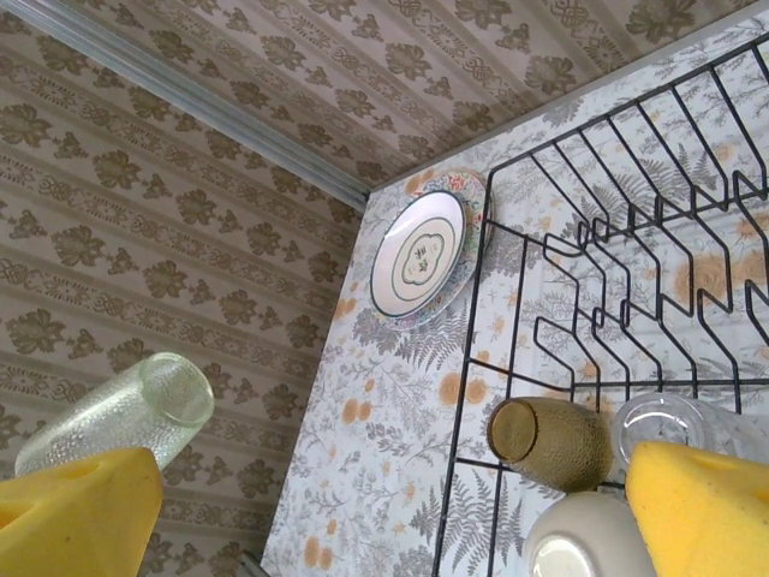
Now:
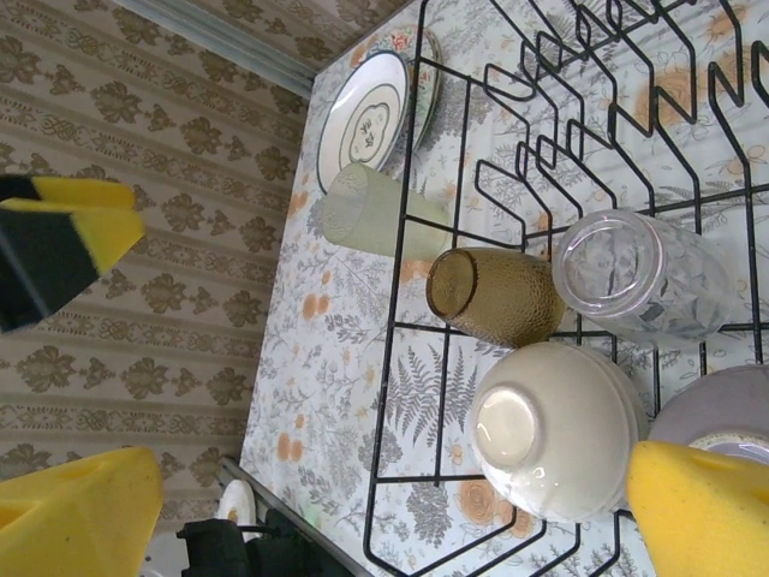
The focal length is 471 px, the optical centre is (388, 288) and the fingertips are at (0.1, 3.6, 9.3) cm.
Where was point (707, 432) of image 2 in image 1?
out of view
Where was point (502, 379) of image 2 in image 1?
[559, 527]
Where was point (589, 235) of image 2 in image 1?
[644, 416]
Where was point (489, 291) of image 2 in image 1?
[548, 443]
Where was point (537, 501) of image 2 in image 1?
out of view
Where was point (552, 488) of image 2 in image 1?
out of view
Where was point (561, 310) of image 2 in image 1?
[610, 461]
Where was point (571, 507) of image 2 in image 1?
out of view
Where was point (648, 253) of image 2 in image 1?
[697, 438]
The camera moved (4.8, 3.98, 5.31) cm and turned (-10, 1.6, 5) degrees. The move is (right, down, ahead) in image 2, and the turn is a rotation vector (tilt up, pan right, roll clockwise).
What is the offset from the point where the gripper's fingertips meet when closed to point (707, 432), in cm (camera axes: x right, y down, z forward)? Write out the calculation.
Match in image 1: out of view, so can't triangulate
Depth by eye ~ 19.6 cm
Right of the camera ~ 13.5 cm
Down from the camera ~ 6.1 cm
Offset = (right, down, depth) - fingertips = (13.5, 6.1, 19.6) - (0.1, 3.6, 9.3) = (13.4, 2.5, 10.3) cm
Between the fingers? no
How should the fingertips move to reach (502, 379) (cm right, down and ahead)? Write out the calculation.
Match in image 1: (559, 527)
Lens distortion: small
With the camera's turn undone = (559, 527) rotated by (10, -1.6, -5) degrees = (549, 416)
Parallax in x = 549 - 502 = 47 px
Pixels from centre = 549 - 388 = 161 px
Depth = (focal length * move right - pixels from centre * move ahead) / parallax = (471 * 4.8 - 161 * 5.31) / 47 = (2260.8 - 854.91) / 47 = 1405.89 / 47 = 29.9 cm
Right of the camera = (x - centre x) * depth / focal length = (502 - 388) * 29.9 / 471 = 7.2 cm
Down from the camera = (y - centre y) * depth / focal length = (379 - 288) * 29.9 / 471 = 5.8 cm
Offset = (right, down, depth) - fingertips = (7.2, 5.8, 29.9) - (0.1, 3.6, 9.3) = (7.1, 2.2, 20.6) cm
Between the fingers? no
